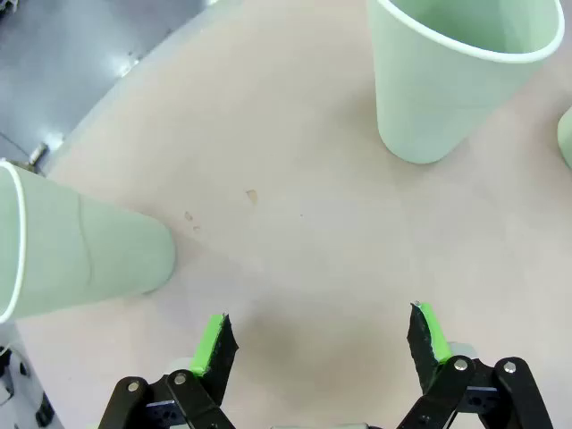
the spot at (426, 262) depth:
23cm
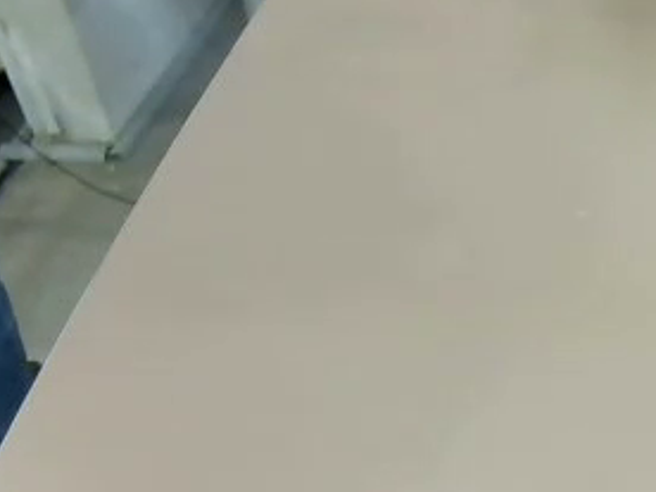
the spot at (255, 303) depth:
65cm
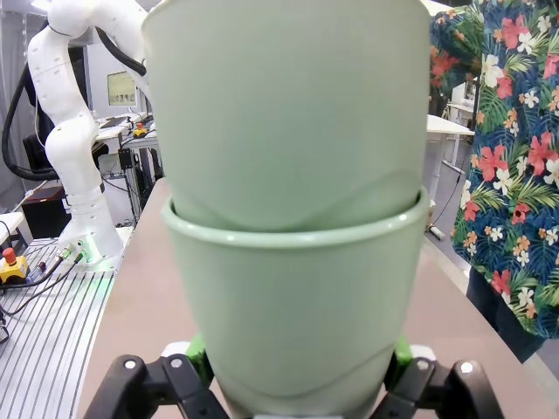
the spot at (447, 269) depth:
197cm
